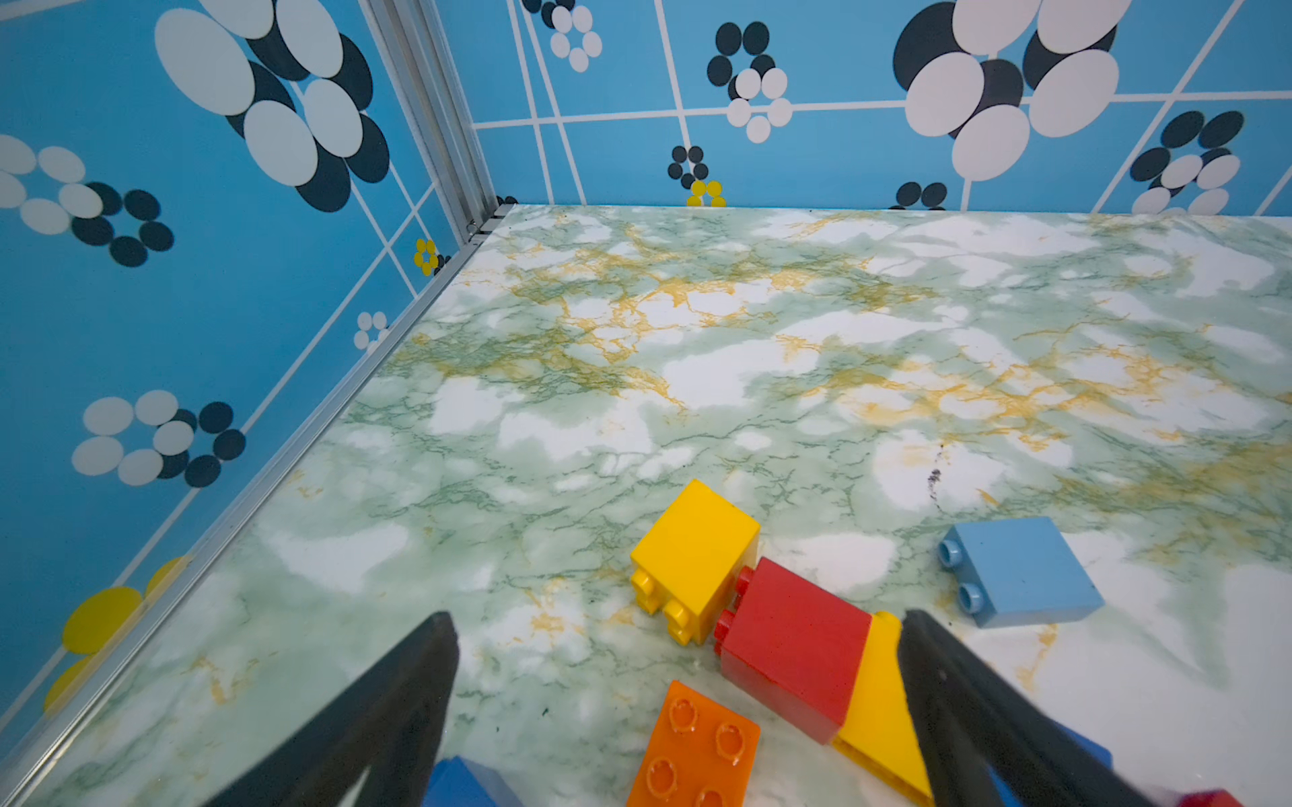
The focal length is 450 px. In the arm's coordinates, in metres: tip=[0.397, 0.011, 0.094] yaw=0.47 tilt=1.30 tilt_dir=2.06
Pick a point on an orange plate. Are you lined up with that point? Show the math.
Orange plate: pixel (698, 747)
Spot straight below the gripper: (678, 726)
Gap right in the picture ≈ 0.006 m
Gap up in the picture ≈ -0.005 m
Picture right, in the arm's axes = (cos(yaw), sin(yaw)) = (cos(0.47), sin(0.47)) = (0.892, 0.453)
Picture up, in the arm's axes = (-sin(yaw), cos(yaw)) = (-0.453, 0.892)
Move = gap right × picture right + gap up × picture up = 0.006 × (0.892, 0.453) + (-0.005) × (-0.453, 0.892) = (0.008, -0.002) m
New position = tip + move = (0.397, 0.011) + (0.008, -0.002) = (0.405, 0.009) m
Length of the move = √(0.008² + (-0.002)²) = 0.008 m
Lined up (within 0.02 m)? 0.008 < 0.02, so yes
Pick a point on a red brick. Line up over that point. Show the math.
Red brick: pixel (796, 643)
Spot straight below the gripper: (678, 726)
Gap right in the picture ≈ 0.038 m
Gap up in the picture ≈ 0.015 m
Picture right, in the arm's axes = (cos(yaw), sin(yaw)) = (cos(0.47), sin(0.47)) = (0.892, 0.453)
Picture up, in the arm's axes = (-sin(yaw), cos(yaw)) = (-0.453, 0.892)
Move = gap right × picture right + gap up × picture up = 0.038 × (0.892, 0.453) + 0.015 × (-0.453, 0.892) = (0.027, 0.031) m
New position = tip + move = (0.397, 0.011) + (0.027, 0.031) = (0.424, 0.042) m
Length of the move = √(0.027² + 0.031²) = 0.041 m
Lined up before moving (within 0.02 m)? 0.041 ≥ 0.02, so no
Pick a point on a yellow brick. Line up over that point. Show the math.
Yellow brick: pixel (695, 552)
Spot straight below the gripper: (678, 726)
Gap right in the picture ≈ 0.008 m
Gap up in the picture ≈ 0.044 m
Picture right, in the arm's axes = (cos(yaw), sin(yaw)) = (cos(0.47), sin(0.47)) = (0.892, 0.453)
Picture up, in the arm's axes = (-sin(yaw), cos(yaw)) = (-0.453, 0.892)
Move = gap right × picture right + gap up × picture up = 0.008 × (0.892, 0.453) + 0.044 × (-0.453, 0.892) = (-0.013, 0.043) m
New position = tip + move = (0.397, 0.011) + (-0.013, 0.043) = (0.384, 0.054) m
Length of the move = √((-0.013)² + 0.043²) = 0.045 m
Lined up before moving (within 0.02 m)? 0.045 ≥ 0.02, so no
